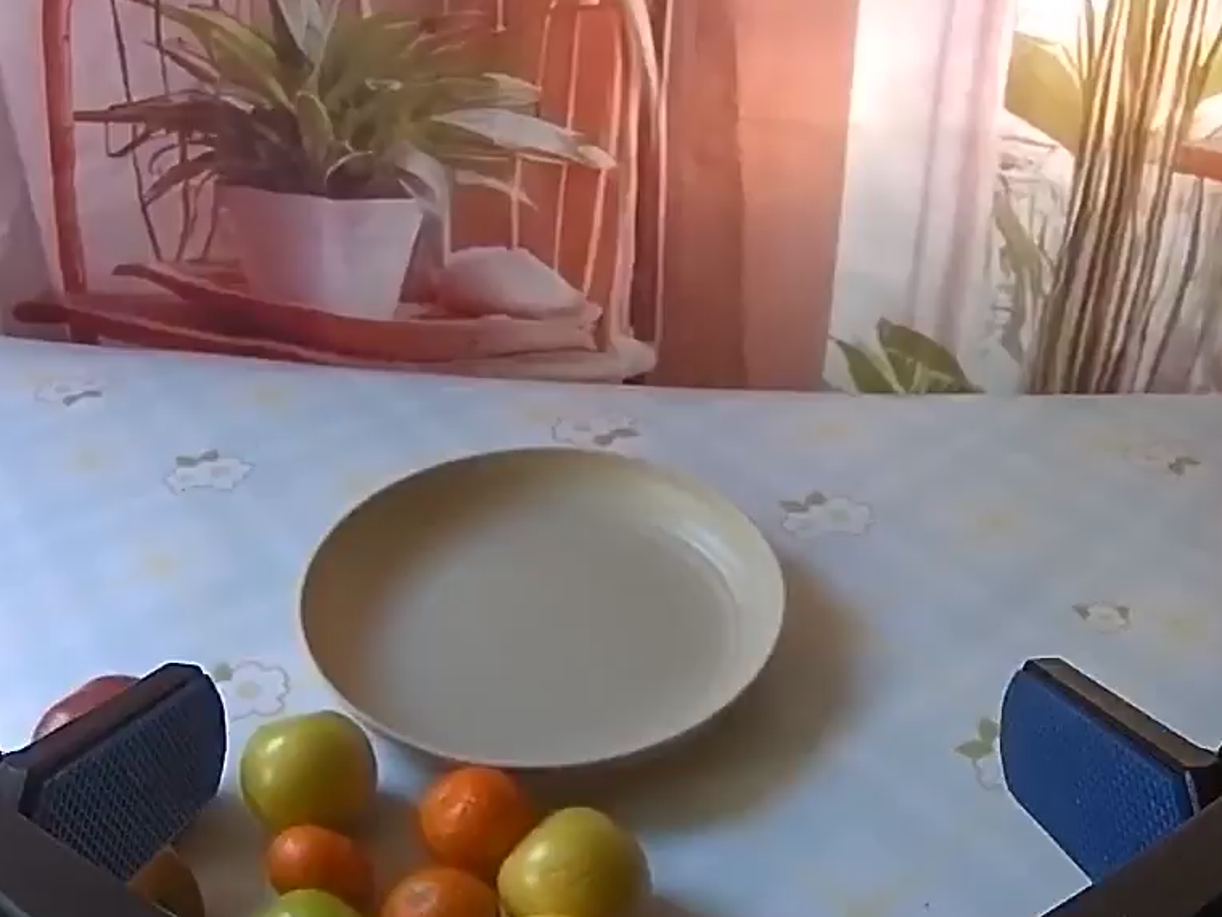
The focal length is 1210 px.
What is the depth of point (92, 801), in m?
0.098
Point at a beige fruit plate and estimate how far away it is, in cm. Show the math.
Pixel: (510, 604)
Edges: (301, 618), (781, 598)
Size in pixels = √((781 - 301)² + (618 - 598)²) = 480 px
True size ≈ 19.4 cm
Depth = focal length · true size / size in pixels = 1210 · 19.4 / 480 = 48.9 cm
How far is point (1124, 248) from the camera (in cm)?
71.4
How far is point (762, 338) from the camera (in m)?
0.788
